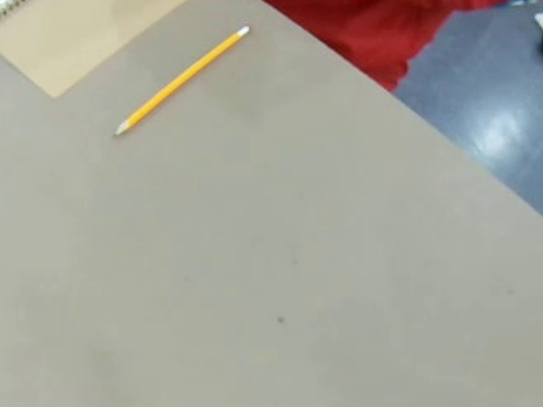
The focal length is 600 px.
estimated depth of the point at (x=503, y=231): 538 millimeters
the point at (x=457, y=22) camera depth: 1976 millimeters
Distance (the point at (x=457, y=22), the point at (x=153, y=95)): 1697 millimeters
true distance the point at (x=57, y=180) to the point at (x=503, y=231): 407 millimeters
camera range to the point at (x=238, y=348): 452 millimeters
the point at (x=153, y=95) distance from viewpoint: 550 millimeters
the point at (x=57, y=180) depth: 498 millimeters
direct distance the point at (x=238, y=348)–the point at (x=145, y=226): 126 millimeters
